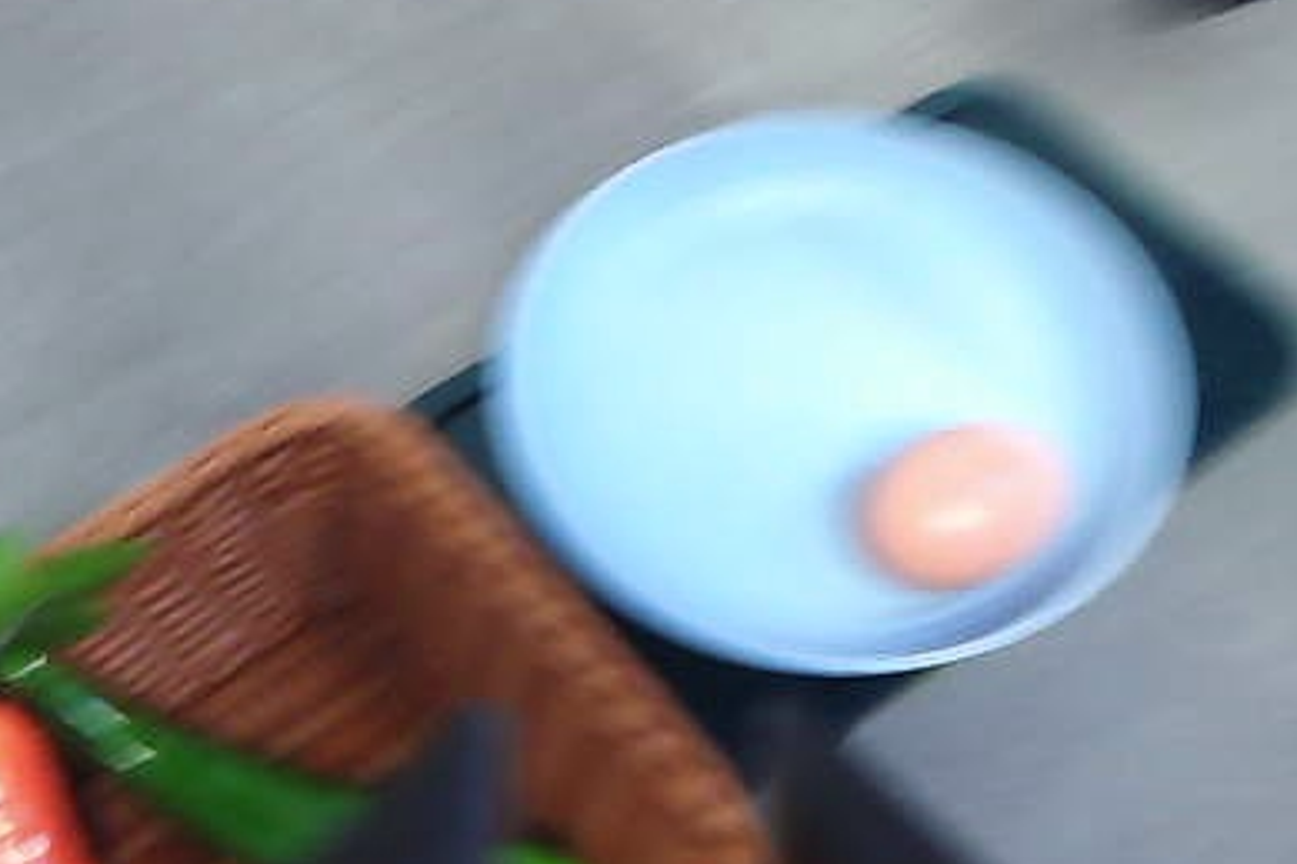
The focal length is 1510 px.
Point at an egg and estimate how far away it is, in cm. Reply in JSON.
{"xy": [968, 502], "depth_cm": 43.8}
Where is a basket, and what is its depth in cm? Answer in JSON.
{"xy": [331, 592], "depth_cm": 43.9}
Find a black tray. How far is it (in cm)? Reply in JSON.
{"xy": [1251, 341], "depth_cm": 49.2}
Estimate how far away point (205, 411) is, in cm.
49.5
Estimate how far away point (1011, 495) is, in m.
0.440
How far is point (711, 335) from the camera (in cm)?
50.0
